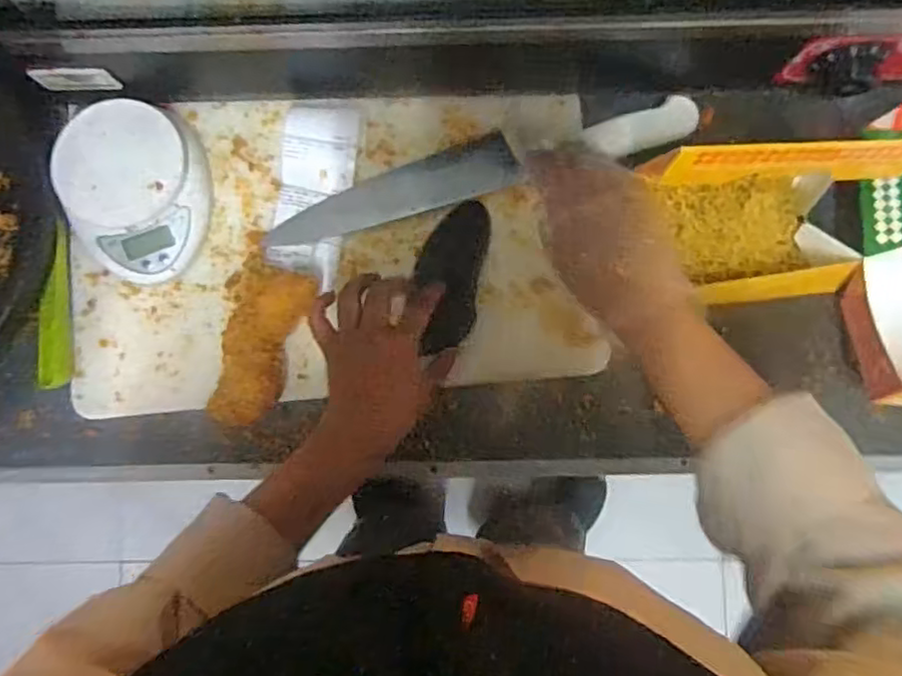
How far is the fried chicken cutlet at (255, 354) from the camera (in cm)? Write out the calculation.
Opposite edges: (283, 270), (227, 426)
True span across the view ≈ 13.4 cm
Span in the image = √((283 - 227)² + (426 - 270)²) = 166 px
Focal length ≈ 660 px
Depth = focal length × true span / span in the image = 660 × 13.4 / 166 = 53.3 cm
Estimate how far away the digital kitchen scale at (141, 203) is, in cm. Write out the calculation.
Opposite edges: (132, 98), (133, 284)
True span across the view ≈ 15.3 cm
Span in the image = √((133 - 132)² + (284 - 98)²) = 186 px
Depth = focal length × true span / span in the image = 660 × 15.3 / 186 = 54.3 cm
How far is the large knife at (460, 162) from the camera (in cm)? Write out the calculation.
Opposite edges: (268, 232), (700, 110)
True span across the view ≈ 37.2 cm
Span in the image = √((700 - 268)² + (232 - 110)²) = 449 px
Depth = focal length × true span / span in the image = 660 × 37.2 / 449 = 54.7 cm
